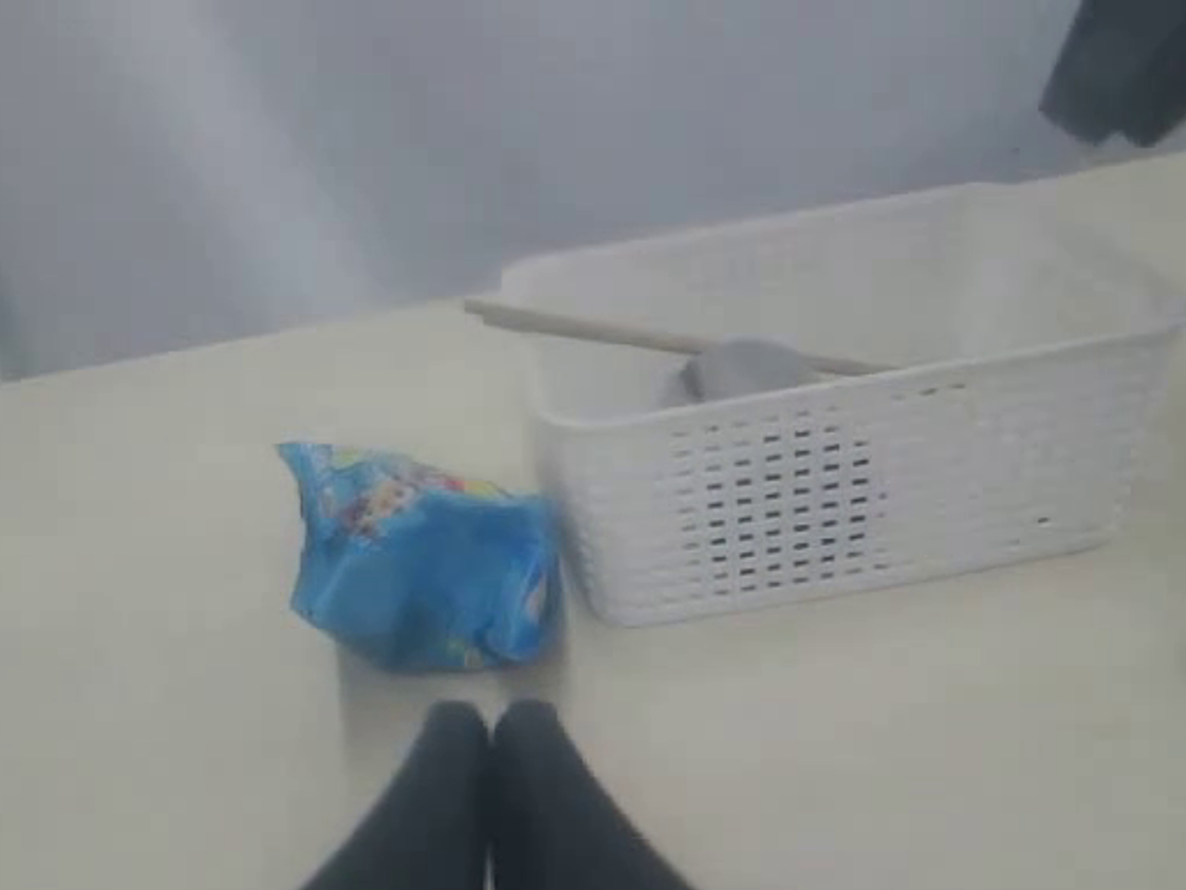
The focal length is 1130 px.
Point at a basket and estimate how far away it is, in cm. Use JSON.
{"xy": [872, 475], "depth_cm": 39.1}
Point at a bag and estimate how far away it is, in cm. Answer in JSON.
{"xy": [426, 560], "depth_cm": 37.1}
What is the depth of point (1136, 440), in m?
0.387
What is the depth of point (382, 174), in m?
0.778
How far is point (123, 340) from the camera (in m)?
0.864
